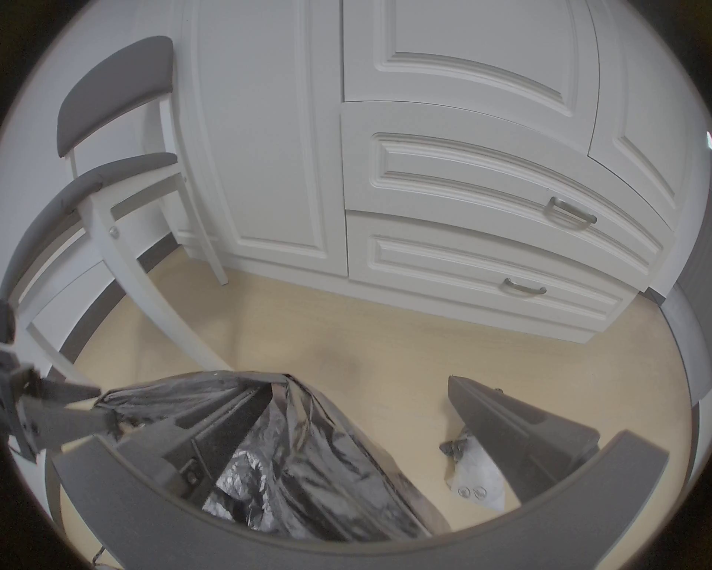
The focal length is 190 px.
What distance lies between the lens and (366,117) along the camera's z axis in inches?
8.99

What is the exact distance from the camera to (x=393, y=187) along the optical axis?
29.4 cm

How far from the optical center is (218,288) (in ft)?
1.881

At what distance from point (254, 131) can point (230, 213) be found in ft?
0.806

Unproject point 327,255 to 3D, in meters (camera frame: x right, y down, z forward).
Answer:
(-0.067, -0.072, 0.450)

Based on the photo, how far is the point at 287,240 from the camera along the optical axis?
455 millimetres

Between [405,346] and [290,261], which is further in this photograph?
[290,261]

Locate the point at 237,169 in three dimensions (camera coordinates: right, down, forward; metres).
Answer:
(-0.268, -0.262, 0.352)

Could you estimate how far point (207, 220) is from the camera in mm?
492

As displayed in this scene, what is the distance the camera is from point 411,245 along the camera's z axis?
368 millimetres

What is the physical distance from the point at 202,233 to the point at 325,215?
15.14 inches

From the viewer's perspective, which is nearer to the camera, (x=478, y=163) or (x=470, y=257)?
(x=478, y=163)

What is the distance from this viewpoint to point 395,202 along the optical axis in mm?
308

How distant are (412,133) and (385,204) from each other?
4.86 inches

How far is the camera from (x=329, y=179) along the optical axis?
1.057 feet

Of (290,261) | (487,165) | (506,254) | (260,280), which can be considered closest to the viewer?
(487,165)

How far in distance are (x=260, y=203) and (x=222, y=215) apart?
16.3cm

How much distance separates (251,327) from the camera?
46.8 cm

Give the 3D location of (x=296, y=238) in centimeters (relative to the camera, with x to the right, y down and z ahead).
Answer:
(-14.2, -11.3, 44.2)

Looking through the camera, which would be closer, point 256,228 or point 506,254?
point 506,254

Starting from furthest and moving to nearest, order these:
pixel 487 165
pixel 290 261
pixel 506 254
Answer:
pixel 290 261, pixel 506 254, pixel 487 165

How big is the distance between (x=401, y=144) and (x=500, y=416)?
12.68 inches

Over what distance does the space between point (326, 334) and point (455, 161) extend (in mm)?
434
